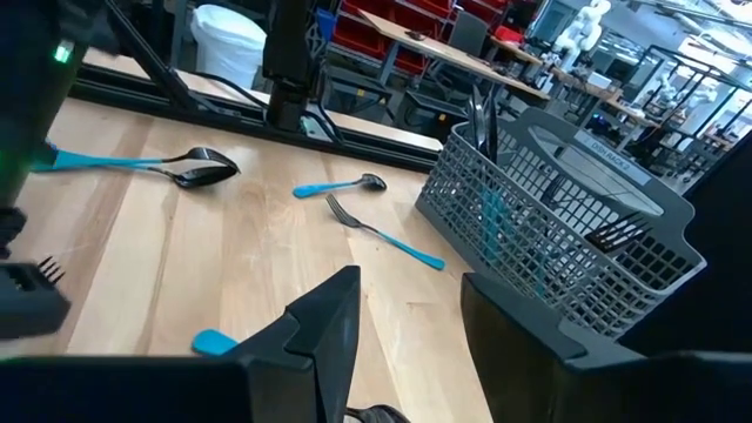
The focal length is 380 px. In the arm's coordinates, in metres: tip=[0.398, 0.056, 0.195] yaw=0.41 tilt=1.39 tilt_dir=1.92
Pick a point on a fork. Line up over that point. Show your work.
Fork: pixel (348, 221)
Going straight down, the gripper lands: below the image
Error right in the image: about 0.012 m
Error up in the image: about 0.322 m
Image right, in the arm's axes = (cos(yaw), sin(yaw)) = (cos(0.41), sin(0.41)) = (0.917, 0.399)
Image up, in the arm's axes = (-sin(yaw), cos(yaw)) = (-0.399, 0.917)
Move = error right * image right + error up * image up = 0.012 * (0.917, 0.399) + 0.322 * (-0.399, 0.917) = (-0.117, 0.300) m
New position = tip + move = (0.398, 0.056) + (-0.117, 0.300) = (0.281, 0.356) m
Distance to move = sqrt((-0.117)^2 + 0.300^2) = 0.322 m
Lined up to begin with (within 0.02 m)? 0.322 >= 0.02, so no
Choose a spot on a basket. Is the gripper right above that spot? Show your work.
Basket: pixel (515, 210)
Going straight down, the gripper lands: below the image
Error right in the image: about 0.198 m
Error up in the image: about 0.308 m
Image right, in the arm's axes = (cos(yaw), sin(yaw)) = (cos(0.41), sin(0.41)) = (0.917, 0.399)
Image up, in the arm's axes = (-sin(yaw), cos(yaw)) = (-0.399, 0.917)
Move = error right * image right + error up * image up = 0.198 * (0.917, 0.399) + 0.308 * (-0.399, 0.917) = (0.059, 0.361) m
New position = tip + move = (0.398, 0.056) + (0.059, 0.361) = (0.457, 0.417) m
Distance to move = sqrt(0.059^2 + 0.361^2) = 0.366 m
Lined up (within 0.02 m)? 0.366 >= 0.02, so no
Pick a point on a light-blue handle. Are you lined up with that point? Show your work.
Light-blue handle: pixel (435, 262)
Going straight down, the gripper lands: below the image
Error right in the image: about 0.131 m
Error up in the image: about 0.297 m
Image right, in the arm's axes = (cos(yaw), sin(yaw)) = (cos(0.41), sin(0.41)) = (0.917, 0.399)
Image up, in the arm's axes = (-sin(yaw), cos(yaw)) = (-0.399, 0.917)
Move = error right * image right + error up * image up = 0.131 * (0.917, 0.399) + 0.297 * (-0.399, 0.917) = (0.002, 0.325) m
New position = tip + move = (0.398, 0.056) + (0.002, 0.325) = (0.400, 0.381) m
Distance to move = sqrt(0.002^2 + 0.325^2) = 0.325 m
Lined up (within 0.02 m)? 0.325 >= 0.02, so no
